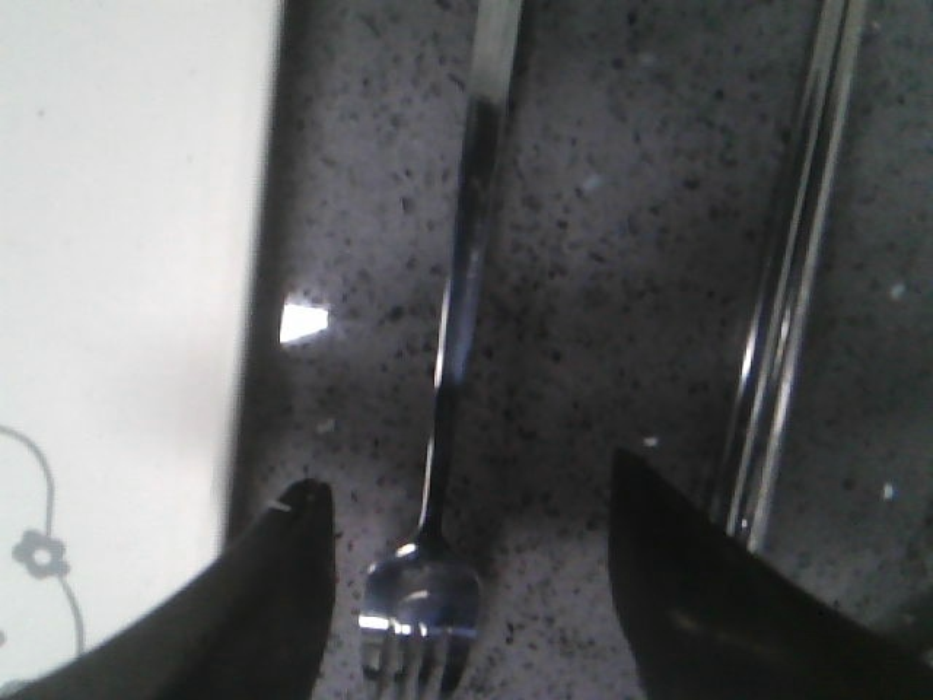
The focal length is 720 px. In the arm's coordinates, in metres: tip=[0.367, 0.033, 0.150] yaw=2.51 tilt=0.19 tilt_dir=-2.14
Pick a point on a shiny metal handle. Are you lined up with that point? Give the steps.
Shiny metal handle: at (464, 292)
Going straight down, the gripper lands at: (480, 452)
Error right in the image ≈ -0.002 m
Error up in the image ≈ 0.035 m
Image right, in the arm's axes = (cos(yaw), sin(yaw)) = (cos(2.51), sin(2.51)) = (-0.807, 0.590)
Image up, in the arm's axes = (-sin(yaw), cos(yaw)) = (-0.590, -0.807)
Move = error right × image right + error up × image up = -0.002 × (-0.807, 0.590) + 0.035 × (-0.590, -0.807) = (-0.019, -0.029) m
New position = tip + move = (0.367, 0.033) + (-0.019, -0.029) = (0.348, 0.004) m
Length of the move = √((-0.019)² + (-0.029)²) = 0.035 m
Lined up (within 0.02 m)? 0.035 ≥ 0.02, so no
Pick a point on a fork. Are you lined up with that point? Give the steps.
Fork: at (419, 611)
Going straight down, the gripper lands at: (480, 452)
Error right in the image ≈ -0.014 m
Error up in the image ≈ -0.035 m
Image right, in the arm's axes = (cos(yaw), sin(yaw)) = (cos(2.51), sin(2.51)) = (-0.807, 0.590)
Image up, in the arm's axes = (-sin(yaw), cos(yaw)) = (-0.590, -0.807)
Move = error right × image right + error up × image up = -0.014 × (-0.807, 0.590) + (-0.035) × (-0.590, -0.807) = (0.032, 0.020) m
New position = tip + move = (0.367, 0.033) + (0.032, 0.020) = (0.399, 0.053) m
Length of the move = √(0.032² + 0.020²) = 0.038 m
Lined up (within 0.02 m)? 0.038 ≥ 0.02, so no
